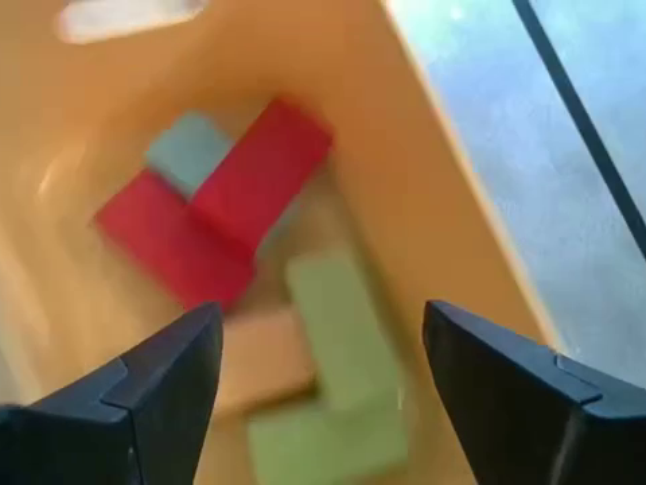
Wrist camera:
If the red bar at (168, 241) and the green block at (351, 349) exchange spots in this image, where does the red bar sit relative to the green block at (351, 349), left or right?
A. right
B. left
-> A
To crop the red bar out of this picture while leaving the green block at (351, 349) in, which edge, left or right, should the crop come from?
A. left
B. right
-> A
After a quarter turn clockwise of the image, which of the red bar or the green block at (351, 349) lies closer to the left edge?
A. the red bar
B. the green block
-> B
